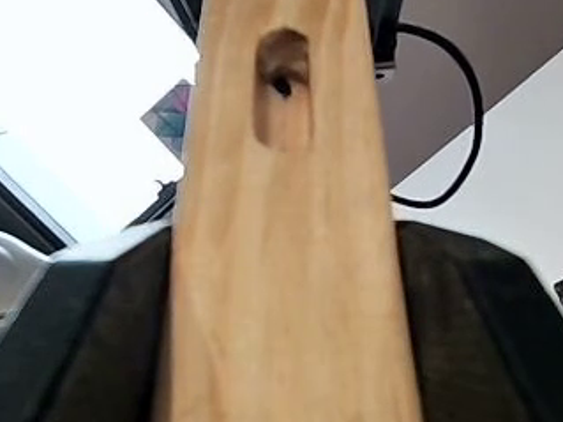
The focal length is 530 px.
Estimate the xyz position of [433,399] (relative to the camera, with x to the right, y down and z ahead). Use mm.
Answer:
(21, 27, 76)

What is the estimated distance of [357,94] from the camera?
0.105 m

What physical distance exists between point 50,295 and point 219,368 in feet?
0.083

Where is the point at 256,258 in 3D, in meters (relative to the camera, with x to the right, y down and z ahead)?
(-0.004, 0.008, 0.085)

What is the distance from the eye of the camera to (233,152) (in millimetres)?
97

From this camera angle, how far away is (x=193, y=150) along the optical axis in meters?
0.097

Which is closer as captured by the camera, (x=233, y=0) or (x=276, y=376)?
(x=276, y=376)

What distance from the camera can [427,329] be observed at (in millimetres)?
78

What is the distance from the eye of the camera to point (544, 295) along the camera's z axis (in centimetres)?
6.7

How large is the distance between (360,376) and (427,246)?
0.021 metres

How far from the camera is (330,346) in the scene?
7.7 cm

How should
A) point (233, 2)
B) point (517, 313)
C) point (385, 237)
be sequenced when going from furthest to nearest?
point (233, 2)
point (385, 237)
point (517, 313)

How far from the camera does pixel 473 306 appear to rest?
0.216 ft

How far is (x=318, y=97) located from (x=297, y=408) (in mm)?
58

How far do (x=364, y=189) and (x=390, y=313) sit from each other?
2.3 centimetres

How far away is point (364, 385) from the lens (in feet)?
0.245

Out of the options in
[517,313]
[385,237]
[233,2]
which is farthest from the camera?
[233,2]

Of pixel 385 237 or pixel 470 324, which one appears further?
pixel 385 237

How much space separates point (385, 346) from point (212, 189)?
0.039m

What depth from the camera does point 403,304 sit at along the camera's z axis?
82 mm

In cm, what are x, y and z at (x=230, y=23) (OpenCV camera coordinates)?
(-1.1, -3.9, 11.4)

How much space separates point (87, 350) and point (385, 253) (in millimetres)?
47
